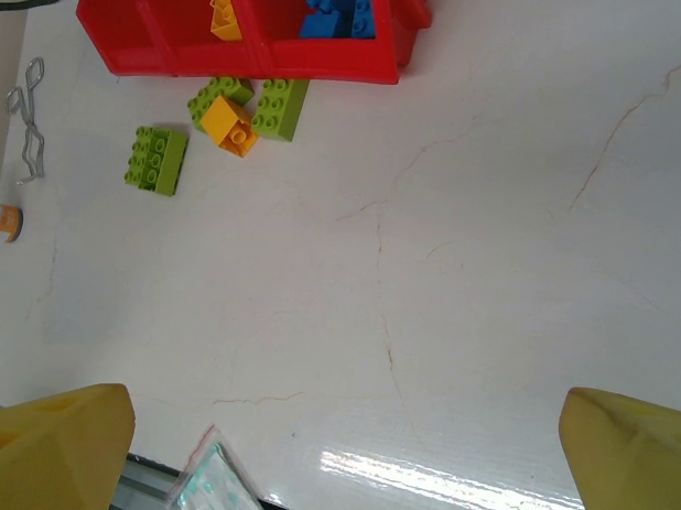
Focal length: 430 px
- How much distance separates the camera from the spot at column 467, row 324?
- The depth is 0.27 m.
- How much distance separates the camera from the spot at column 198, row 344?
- The depth is 0.39 m.
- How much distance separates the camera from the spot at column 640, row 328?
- The depth is 0.22 m.
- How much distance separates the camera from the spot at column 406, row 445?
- The depth is 0.28 m.
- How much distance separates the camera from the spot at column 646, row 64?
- The depth is 0.24 m.
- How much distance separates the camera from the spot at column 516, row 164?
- The depth is 0.27 m.
